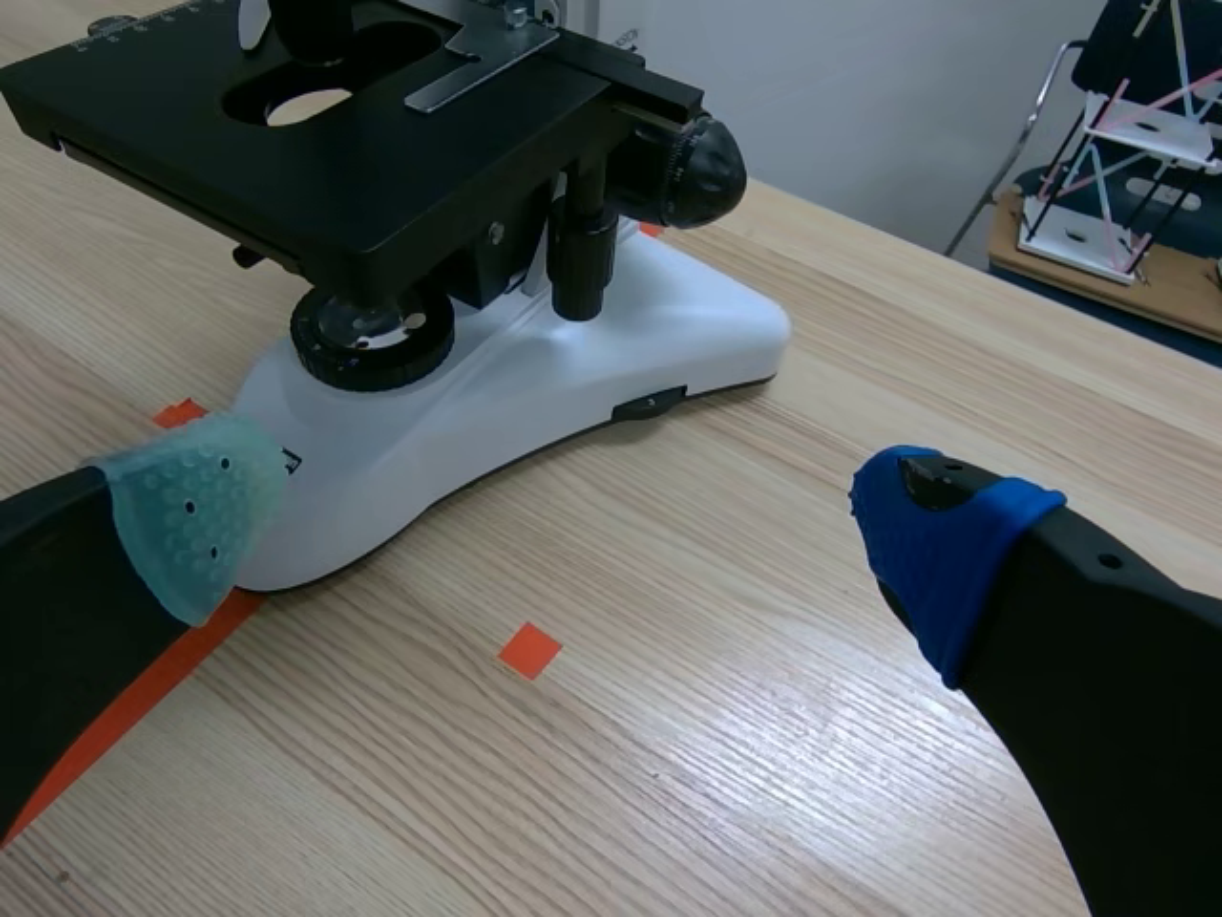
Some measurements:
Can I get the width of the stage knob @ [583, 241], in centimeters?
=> 2.5 cm.
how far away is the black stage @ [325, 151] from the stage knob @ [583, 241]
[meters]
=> 0.105 m.
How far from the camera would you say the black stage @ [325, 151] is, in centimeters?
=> 19.9 cm.
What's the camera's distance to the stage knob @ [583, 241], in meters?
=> 0.281 m.
